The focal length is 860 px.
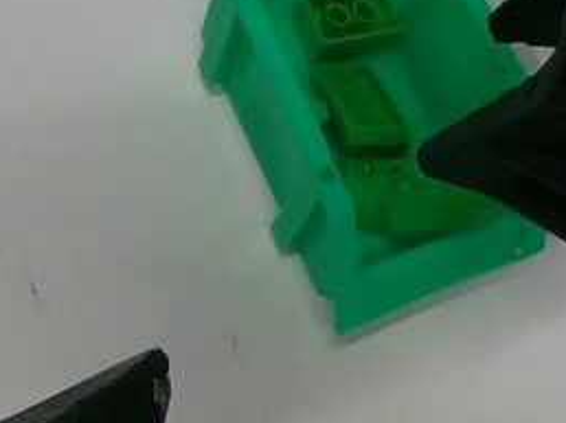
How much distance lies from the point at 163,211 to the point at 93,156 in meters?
0.040

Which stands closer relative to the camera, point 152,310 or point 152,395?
point 152,395

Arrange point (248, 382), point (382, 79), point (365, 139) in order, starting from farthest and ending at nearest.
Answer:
point (382, 79) → point (365, 139) → point (248, 382)

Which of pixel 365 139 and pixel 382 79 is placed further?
pixel 382 79

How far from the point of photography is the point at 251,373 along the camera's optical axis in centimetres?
39.3

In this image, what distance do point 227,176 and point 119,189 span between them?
5.0 cm

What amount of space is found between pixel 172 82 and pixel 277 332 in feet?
0.439

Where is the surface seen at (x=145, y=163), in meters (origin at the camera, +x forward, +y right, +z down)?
(0.420, -0.062, -0.022)

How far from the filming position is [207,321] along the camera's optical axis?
1.304 ft

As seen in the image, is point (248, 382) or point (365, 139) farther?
point (365, 139)

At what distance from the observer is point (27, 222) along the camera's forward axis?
1.301 feet

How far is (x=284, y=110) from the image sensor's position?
361 mm

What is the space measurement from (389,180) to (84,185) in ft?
0.459

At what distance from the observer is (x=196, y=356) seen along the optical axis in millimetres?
390

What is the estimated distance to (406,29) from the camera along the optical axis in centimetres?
45.9

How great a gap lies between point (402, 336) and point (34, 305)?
0.166 m

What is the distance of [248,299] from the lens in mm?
406

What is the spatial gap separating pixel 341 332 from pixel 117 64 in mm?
170

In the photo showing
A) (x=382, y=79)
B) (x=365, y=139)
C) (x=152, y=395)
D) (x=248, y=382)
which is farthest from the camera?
(x=382, y=79)

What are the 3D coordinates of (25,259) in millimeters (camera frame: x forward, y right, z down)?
(390, -107, 21)

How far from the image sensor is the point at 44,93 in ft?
1.386

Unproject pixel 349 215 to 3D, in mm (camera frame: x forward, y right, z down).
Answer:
(350, 28, 2)

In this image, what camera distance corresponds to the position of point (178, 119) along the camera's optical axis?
0.433 m
